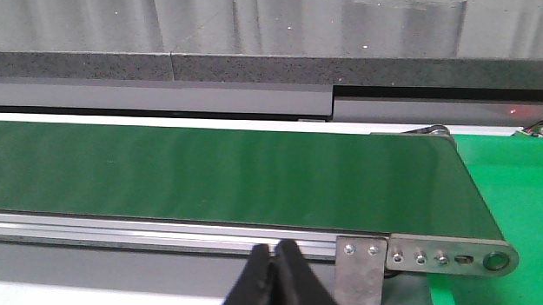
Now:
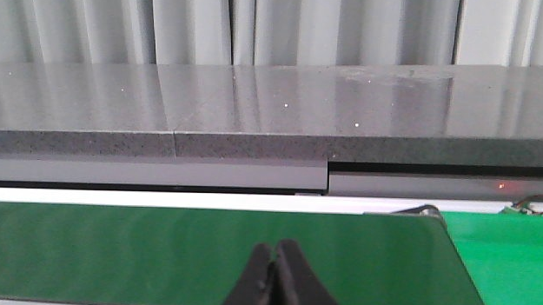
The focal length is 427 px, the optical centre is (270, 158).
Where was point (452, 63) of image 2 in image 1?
out of view
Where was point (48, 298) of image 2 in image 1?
[47, 211]
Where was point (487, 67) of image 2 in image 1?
out of view
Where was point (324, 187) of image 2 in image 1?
[329, 113]
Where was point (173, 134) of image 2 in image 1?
[170, 55]
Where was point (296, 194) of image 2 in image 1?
[300, 120]
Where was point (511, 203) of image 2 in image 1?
[522, 128]
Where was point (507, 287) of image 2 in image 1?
[514, 207]
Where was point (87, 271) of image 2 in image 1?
[86, 186]
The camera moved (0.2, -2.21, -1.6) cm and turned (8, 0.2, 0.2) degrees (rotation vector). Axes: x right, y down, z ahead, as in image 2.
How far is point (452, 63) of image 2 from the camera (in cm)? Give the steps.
In image 1: out of view, so can't triangulate
Estimated depth ≈ 113.4 cm
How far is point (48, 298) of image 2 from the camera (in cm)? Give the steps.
In image 1: (47, 211)
Lens distortion: small
Without the rotation = (47, 211) rotated by (-8, -0.2, -0.2) degrees = (39, 274)
Parallax in y = 274 - 298 = -24 px
Pixels from centre = 274 - 158 = 116 px
Depth = (focal length * move down - pixels from centre * move ahead) / parallax = (427 * (-2.21) - 116 * (-1.6)) / (-24) = (-943.67 - (-185.6)) / (-24) = -758.07 / (-24) = 31.6 cm
